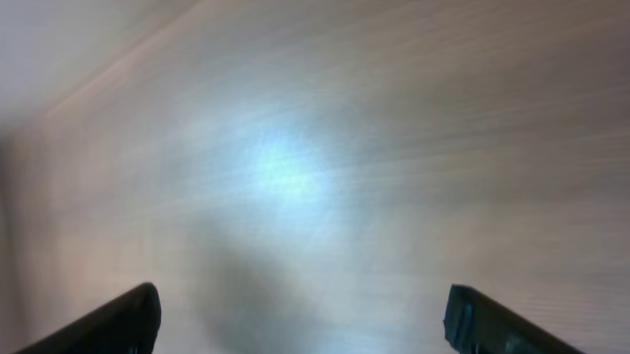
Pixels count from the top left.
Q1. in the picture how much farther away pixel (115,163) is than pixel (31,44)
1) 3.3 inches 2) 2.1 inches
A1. 1

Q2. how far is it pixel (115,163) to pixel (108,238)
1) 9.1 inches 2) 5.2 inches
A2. 2

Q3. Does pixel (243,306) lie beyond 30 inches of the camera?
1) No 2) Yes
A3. 1

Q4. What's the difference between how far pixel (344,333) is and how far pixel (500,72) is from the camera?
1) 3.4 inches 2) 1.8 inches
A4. 1

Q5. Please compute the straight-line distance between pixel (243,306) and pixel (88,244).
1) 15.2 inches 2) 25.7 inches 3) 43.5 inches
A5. 1

